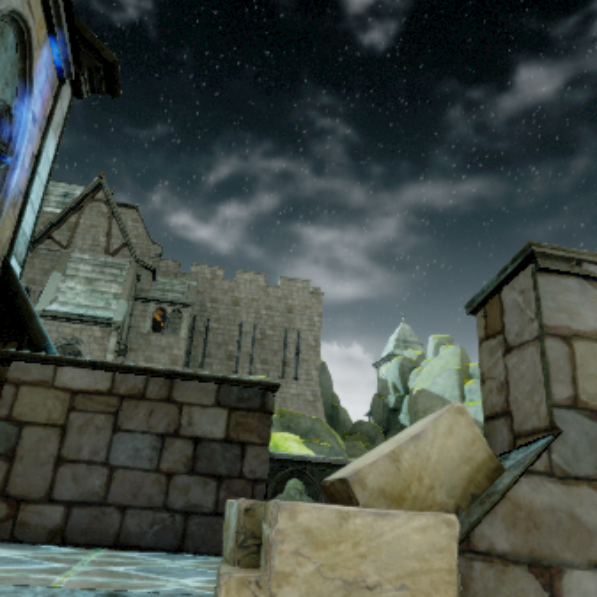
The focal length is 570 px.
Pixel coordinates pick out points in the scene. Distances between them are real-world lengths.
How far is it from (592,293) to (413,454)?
4.03 feet

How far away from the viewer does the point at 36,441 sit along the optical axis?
521 centimetres

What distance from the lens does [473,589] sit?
88.6 inches

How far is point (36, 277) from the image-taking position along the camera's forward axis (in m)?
34.7

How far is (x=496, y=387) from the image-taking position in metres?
3.05

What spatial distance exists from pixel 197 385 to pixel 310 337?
34960 mm

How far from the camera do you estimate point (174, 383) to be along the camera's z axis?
5.66 m

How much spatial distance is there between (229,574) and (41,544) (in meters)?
3.69

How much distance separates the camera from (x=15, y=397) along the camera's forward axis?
17.4 ft

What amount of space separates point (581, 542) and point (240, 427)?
12.2 ft

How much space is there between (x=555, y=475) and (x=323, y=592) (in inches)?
44.0

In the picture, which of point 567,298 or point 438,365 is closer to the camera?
point 567,298

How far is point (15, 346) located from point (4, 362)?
2086 mm

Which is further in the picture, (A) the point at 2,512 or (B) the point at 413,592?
(A) the point at 2,512

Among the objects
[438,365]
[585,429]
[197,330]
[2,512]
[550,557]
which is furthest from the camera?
[438,365]

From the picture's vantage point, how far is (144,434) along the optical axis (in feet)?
17.9

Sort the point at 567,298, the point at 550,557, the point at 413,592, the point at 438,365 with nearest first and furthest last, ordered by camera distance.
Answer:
the point at 413,592 → the point at 550,557 → the point at 567,298 → the point at 438,365

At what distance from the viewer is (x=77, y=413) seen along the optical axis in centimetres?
537

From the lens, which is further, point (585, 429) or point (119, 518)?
point (119, 518)

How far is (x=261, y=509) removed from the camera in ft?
8.01

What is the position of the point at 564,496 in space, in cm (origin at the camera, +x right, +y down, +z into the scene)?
(111, 82, 246)

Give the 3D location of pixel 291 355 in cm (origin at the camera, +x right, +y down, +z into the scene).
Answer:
(-53, 378, 3982)

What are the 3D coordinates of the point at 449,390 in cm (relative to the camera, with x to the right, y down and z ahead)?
(1071, 639, 4129)
